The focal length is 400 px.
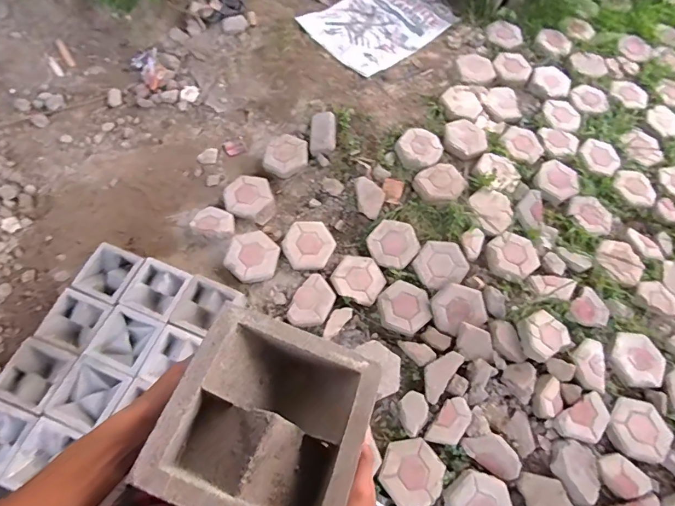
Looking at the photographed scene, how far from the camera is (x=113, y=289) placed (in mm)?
1532

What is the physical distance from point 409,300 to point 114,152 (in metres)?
1.502

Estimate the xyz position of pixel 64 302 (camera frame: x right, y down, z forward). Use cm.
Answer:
(-98.5, 17.9, 143.6)

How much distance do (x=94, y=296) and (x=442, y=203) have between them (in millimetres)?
1416

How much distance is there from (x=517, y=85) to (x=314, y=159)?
3.895 feet

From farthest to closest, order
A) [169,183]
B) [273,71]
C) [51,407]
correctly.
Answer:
[273,71] > [169,183] > [51,407]

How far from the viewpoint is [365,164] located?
1.845m

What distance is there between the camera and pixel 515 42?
223.0cm

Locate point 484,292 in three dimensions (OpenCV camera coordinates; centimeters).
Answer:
(58.9, 16.0, 161.5)

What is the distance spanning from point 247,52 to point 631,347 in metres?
2.237

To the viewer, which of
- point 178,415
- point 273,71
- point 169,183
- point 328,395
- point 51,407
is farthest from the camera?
point 273,71

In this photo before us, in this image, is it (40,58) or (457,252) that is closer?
(457,252)

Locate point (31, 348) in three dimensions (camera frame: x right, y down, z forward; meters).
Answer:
(-1.056, 0.331, 1.373)

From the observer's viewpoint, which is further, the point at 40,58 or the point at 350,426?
the point at 40,58

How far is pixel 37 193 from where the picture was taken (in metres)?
1.683

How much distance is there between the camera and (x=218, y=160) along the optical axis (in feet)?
6.230

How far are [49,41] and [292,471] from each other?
2.551 m

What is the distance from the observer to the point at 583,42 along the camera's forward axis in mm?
2312

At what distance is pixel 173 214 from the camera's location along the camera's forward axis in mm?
1756

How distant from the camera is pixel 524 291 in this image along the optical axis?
159.5 cm

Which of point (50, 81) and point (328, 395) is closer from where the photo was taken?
point (328, 395)

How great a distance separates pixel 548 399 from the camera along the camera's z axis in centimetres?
144.8

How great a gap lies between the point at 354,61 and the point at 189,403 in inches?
83.16
